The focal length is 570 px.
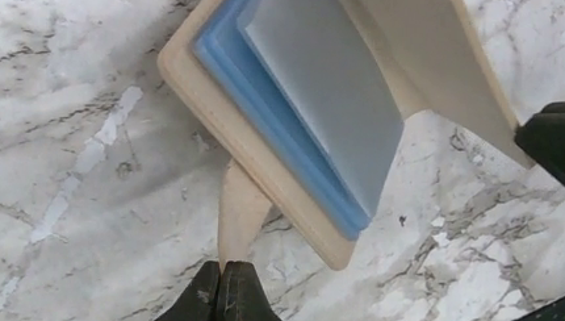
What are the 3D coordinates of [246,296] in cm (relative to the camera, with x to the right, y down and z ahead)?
(-0.7, 2.8, 11.3)

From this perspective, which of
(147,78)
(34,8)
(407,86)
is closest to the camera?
(34,8)

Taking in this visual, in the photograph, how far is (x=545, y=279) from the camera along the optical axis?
35.2 cm

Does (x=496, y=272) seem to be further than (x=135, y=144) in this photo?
Yes

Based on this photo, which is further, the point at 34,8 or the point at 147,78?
the point at 147,78

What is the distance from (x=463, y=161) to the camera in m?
0.289

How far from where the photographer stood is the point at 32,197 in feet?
0.603

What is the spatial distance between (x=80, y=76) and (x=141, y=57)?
21 millimetres

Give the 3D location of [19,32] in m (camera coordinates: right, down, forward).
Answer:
(-0.081, -0.039, 0.172)

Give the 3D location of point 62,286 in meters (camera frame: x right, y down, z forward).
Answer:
(-0.078, 0.045, 0.195)

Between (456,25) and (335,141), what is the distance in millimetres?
53

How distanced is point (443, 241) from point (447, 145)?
2.01 inches

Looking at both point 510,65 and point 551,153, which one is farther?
point 510,65

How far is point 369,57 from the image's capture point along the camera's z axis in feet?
0.706

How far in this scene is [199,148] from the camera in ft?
0.694

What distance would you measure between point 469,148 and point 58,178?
0.646 feet

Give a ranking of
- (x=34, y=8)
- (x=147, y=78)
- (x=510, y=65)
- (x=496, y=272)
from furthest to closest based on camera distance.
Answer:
(x=496, y=272) → (x=510, y=65) → (x=147, y=78) → (x=34, y=8)

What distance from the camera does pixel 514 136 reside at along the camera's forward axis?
19.5cm

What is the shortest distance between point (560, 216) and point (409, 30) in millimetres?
209

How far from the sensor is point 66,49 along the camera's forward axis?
0.180 m

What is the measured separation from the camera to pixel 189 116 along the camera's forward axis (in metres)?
0.207

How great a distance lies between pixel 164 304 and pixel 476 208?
0.566 ft

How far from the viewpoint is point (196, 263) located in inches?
8.73
